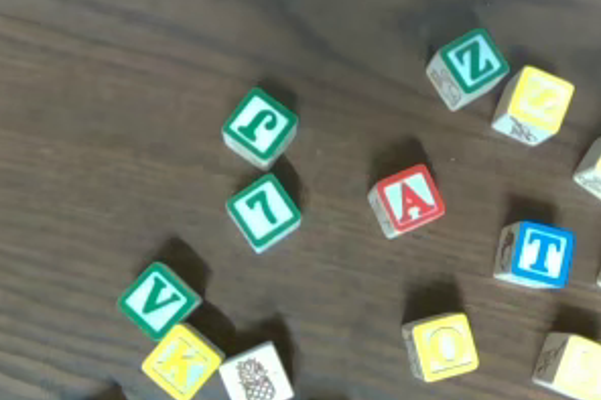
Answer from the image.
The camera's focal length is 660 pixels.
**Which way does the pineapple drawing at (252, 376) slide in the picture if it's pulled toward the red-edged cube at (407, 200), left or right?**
right

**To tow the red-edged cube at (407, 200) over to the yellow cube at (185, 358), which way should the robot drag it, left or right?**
left

